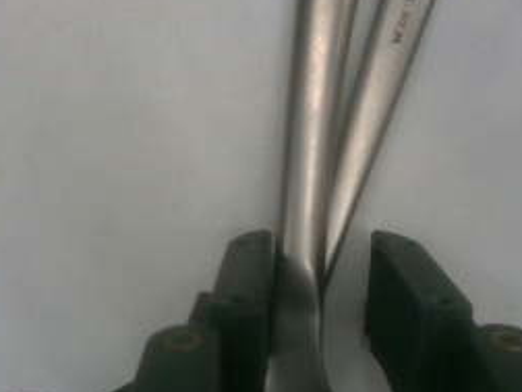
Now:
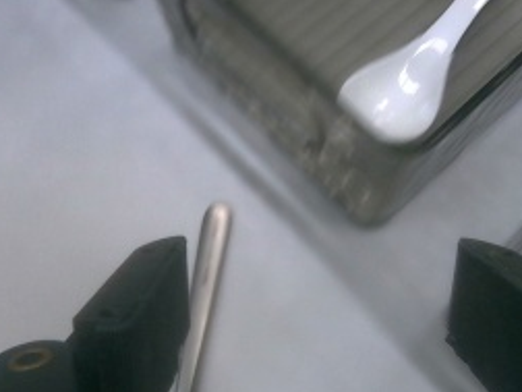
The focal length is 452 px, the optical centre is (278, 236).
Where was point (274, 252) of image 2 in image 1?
[520, 14]
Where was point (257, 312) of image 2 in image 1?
[475, 117]
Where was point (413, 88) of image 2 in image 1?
out of view
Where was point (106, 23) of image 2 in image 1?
out of view
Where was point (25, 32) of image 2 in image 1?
out of view
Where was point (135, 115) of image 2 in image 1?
out of view
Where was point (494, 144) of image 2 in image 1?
out of view
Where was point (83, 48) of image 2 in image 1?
out of view
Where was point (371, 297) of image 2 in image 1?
out of view
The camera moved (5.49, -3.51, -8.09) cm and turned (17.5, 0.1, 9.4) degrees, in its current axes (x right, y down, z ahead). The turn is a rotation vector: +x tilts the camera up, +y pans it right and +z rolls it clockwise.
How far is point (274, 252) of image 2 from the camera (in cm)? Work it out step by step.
Same point in image 1: (520, 14)
Lens distortion: small
Corrected for the turn = (520, 14) rotated by (-17.5, -0.1, -9.4) degrees = (469, 135)
Shift in x = 469 - 274 = 195 px
Pixels from centre = 469 - 278 = 191 px
Depth = (focal length × move right - pixels from centre × move ahead) / shift = (452 × 5.49 - 191 × (-8.09)) / 195 = (2481.48 - (-1545.19)) / 195 = 4026.67 / 195 = 20.6 cm
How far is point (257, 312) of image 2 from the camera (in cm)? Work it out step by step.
Same point in image 1: (475, 117)
Lens distortion: small
Corrected for the turn = (475, 117) rotated by (-17.5, -0.1, -9.4) degrees = (456, 228)
Shift in x = 456 - 257 = 199 px
Pixels from centre = 456 - 278 = 178 px
Depth = (focal length × move right - pixels from centre × move ahead) / shift = (452 × 5.49 - 178 × (-8.09)) / 199 = (2481.48 - (-1440.02)) / 199 = 3921.5 / 199 = 19.7 cm
